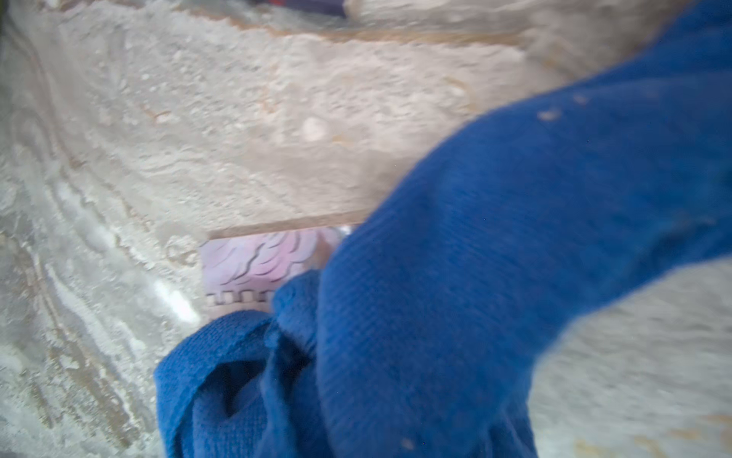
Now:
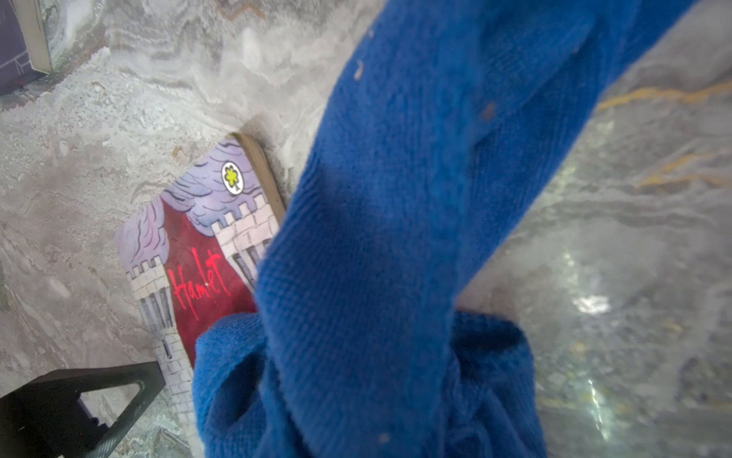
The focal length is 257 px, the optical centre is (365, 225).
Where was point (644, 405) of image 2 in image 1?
out of view
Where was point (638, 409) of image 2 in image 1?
out of view
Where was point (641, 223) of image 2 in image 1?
out of view
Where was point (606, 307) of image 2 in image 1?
out of view
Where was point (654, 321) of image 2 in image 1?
out of view
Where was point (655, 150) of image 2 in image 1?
out of view
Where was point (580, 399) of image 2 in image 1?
out of view
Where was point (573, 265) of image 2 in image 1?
out of view
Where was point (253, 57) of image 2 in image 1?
out of view
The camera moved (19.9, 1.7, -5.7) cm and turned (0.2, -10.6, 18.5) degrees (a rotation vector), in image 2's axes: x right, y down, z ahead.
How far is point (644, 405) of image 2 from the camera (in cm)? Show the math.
Same point in image 1: out of view, so can't triangulate
Depth ≈ 7.5 cm
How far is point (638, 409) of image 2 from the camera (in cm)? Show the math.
Same point in image 1: out of view, so can't triangulate
Depth ≈ 7.6 cm
